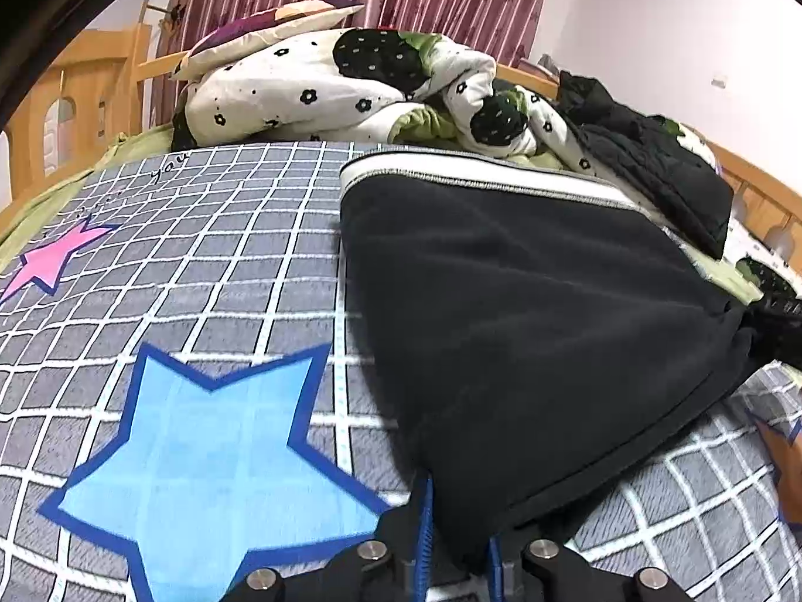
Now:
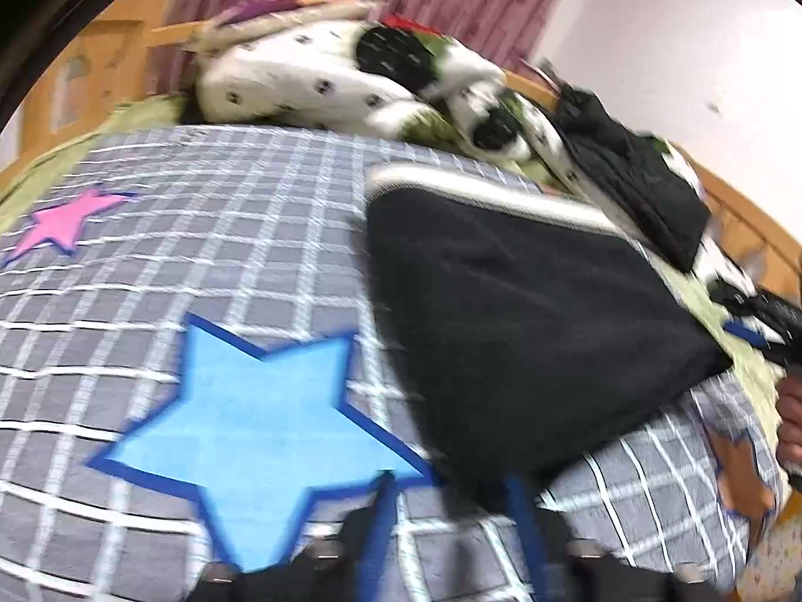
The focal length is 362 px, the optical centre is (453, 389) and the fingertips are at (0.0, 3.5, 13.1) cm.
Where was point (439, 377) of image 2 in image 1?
[418, 392]
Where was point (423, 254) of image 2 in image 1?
[406, 247]
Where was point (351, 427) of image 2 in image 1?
[305, 469]
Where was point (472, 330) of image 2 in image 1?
[461, 328]
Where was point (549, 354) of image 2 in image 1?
[554, 347]
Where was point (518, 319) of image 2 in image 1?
[517, 310]
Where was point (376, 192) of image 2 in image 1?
[348, 184]
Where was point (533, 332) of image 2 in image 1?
[536, 322]
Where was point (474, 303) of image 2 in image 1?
[464, 296]
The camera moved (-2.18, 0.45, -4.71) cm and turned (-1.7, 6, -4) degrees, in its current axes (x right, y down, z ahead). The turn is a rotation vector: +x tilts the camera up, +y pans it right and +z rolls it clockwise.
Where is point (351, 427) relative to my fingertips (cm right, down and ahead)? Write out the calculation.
In image 1: (305, 469)
Lens distortion: small
With the camera's turn undone = (305, 469) rotated by (1.7, -6, 4) degrees = (254, 449)
Shift in x = 254 - 351 = -97 px
Pixels from centre = 254 - 453 = -199 px
Depth = (focal length × move right - pixels from centre × move ahead) / shift = (362 × (-2.18) - (-199) × (-4.71)) / (-97) = (-789.16 - 937.29) / (-97) = -1726.45 / (-97) = 17.8 cm
Right of the camera ≈ -5.2 cm
Down from the camera ≈ 1.9 cm
Offset = (right, down, depth) - fingertips = (-5.2, 1.9, 17.8) - (0.0, 3.5, 13.1) = (-5.2, -1.6, 4.7) cm
Between the fingers? no
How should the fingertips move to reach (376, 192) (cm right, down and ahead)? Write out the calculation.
In image 1: (348, 184)
Lens distortion: large, but it mostly cancels out here
With the camera's turn undone = (348, 184) rotated by (1.7, -6, 4) degrees = (319, 153)
Shift in x = 319 - 376 = -57 px
Pixels from centre = 319 - 453 = -134 px
Depth = (focal length × move right - pixels from centre × move ahead) / shift = (362 × (-2.18) - (-134) × (-4.71)) / (-57) = (-789.16 - 631.14) / (-57) = -1420.3 / (-57) = 24.9 cm
Right of the camera ≈ -6.0 cm
Down from the camera ≈ -15.4 cm
Offset = (right, down, depth) - fingertips = (-6.0, -15.4, 24.9) - (0.0, 3.5, 13.1) = (-6.0, -18.9, 11.8) cm
Between the fingers? no
